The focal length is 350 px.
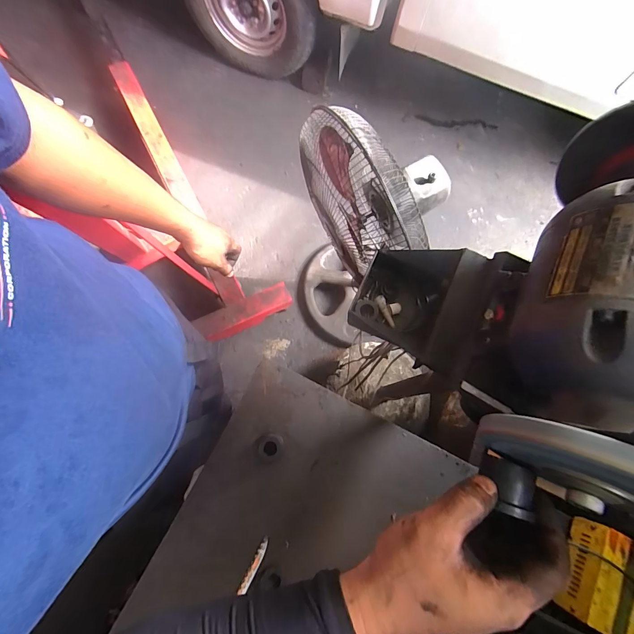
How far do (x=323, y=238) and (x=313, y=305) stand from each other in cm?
32.6

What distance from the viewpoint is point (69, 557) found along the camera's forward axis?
24.0 centimetres

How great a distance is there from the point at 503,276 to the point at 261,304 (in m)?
0.99

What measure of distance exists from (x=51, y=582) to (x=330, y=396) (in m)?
0.45

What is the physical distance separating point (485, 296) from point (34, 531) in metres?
0.43

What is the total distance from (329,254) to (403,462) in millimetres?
1109

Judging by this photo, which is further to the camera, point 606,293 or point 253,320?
point 253,320

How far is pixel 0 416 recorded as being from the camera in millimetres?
193

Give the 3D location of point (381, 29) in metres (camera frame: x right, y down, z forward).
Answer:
(0.300, -1.336, 1.630)

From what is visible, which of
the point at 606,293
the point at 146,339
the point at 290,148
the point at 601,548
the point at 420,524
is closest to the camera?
the point at 606,293

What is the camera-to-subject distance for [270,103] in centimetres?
179.2

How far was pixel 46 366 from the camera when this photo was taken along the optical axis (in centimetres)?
22.4

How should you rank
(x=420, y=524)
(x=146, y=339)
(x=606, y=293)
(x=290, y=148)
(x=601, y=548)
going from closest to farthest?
(x=606, y=293) → (x=420, y=524) → (x=146, y=339) → (x=601, y=548) → (x=290, y=148)

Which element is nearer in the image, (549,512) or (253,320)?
(549,512)

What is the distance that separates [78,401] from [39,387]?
37 millimetres

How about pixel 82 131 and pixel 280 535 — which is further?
pixel 280 535

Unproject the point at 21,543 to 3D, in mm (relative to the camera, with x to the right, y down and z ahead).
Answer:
(-169, 130, 201)

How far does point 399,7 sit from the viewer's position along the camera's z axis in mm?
1538

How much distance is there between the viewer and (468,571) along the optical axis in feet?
0.78

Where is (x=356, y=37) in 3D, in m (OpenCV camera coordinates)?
(0.187, -1.317, 1.654)

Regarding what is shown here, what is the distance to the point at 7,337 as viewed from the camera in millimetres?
196

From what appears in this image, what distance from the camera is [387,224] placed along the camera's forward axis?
32.03 inches

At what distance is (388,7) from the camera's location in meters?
1.56
